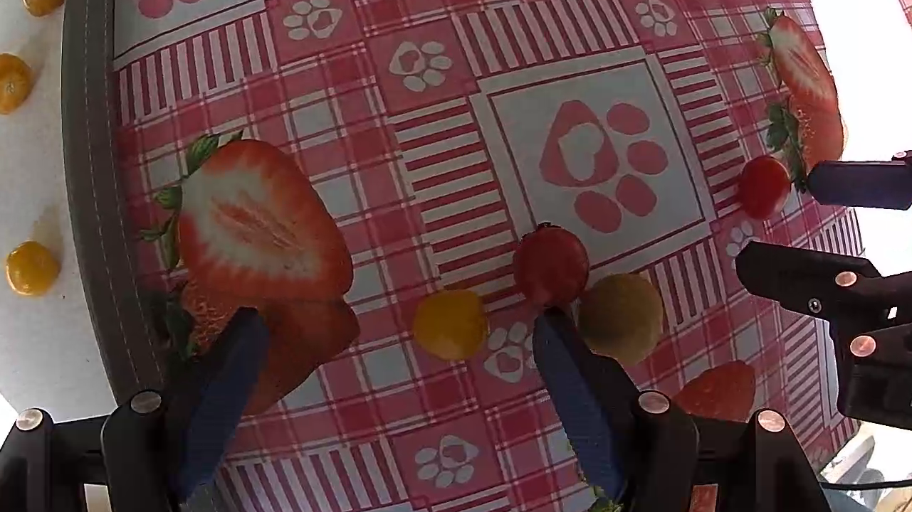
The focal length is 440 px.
Estimate the yellowish fruit at column 449, row 326's real width, not how big it looks in the image. Reply in plain English.
Edge to edge, the yellowish fruit at column 449, row 326 spans 1.9 cm.

In this picture, how far from the camera is the red cherry tomato at column 765, row 185? Reply in plain English.
Measured from the camera, the red cherry tomato at column 765, row 185 is 11.5 cm away.

Please give distance of the red fruit at column 259, row 233 from the small orange fruit at column 30, row 265. Reply in plain English.
The red fruit at column 259, row 233 and the small orange fruit at column 30, row 265 sit about 8.5 cm from each other.

